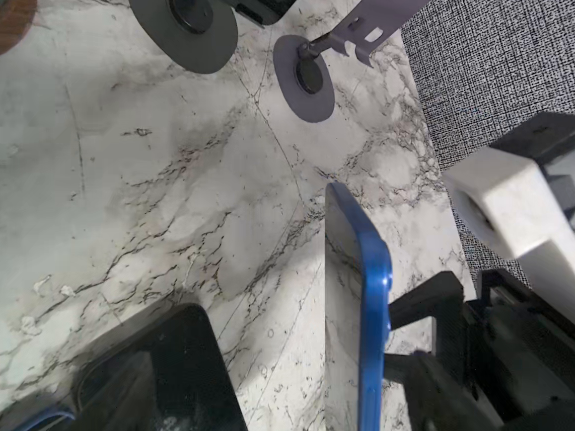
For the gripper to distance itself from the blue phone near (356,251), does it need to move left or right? left
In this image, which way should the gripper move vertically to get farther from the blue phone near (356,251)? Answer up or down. down
